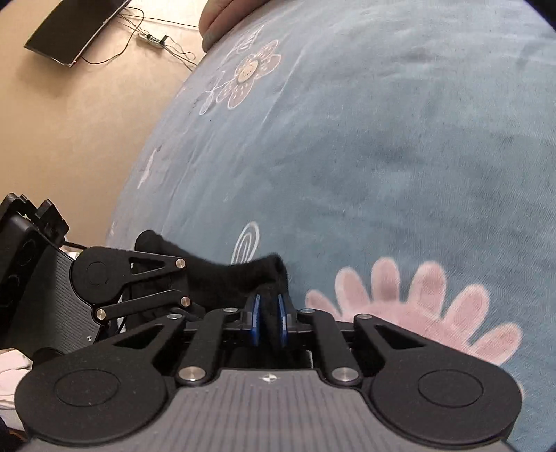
The actual distance between pixel (197, 242) and pixel (186, 229) is close to 4.3 cm.
The camera is separated from pixel (366, 150) by 15.7 cm.
Pixel (197, 242) appears at a camera distance of 27.7 cm.
Between pixel (186, 229) and pixel (148, 101), the nearer to the camera turns out to be pixel (186, 229).
